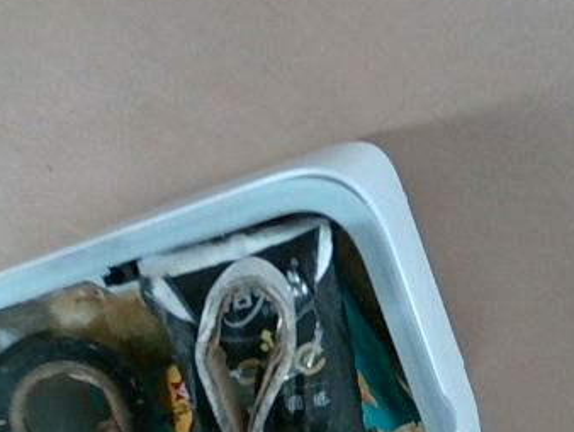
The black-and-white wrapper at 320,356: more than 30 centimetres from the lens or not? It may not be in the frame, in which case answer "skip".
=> no
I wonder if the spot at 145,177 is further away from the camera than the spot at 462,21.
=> yes
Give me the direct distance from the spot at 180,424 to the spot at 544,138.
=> 17.8 centimetres
